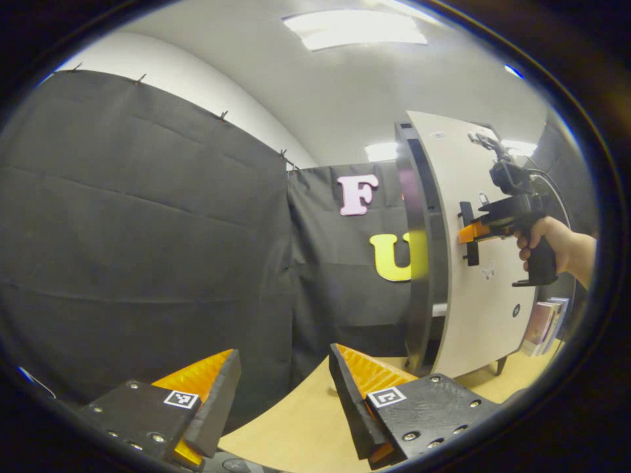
the surface at (162, 136) z-depth = 23 inches
the surface at (314, 315) vs the surface at (236, 344) depth delta = 13 inches
the surface at (171, 199) vs the surface at (135, 328) closest = The surface at (135, 328)
the surface at (250, 351) observed depth = 33 inches
the surface at (292, 125) observed depth = 101 inches
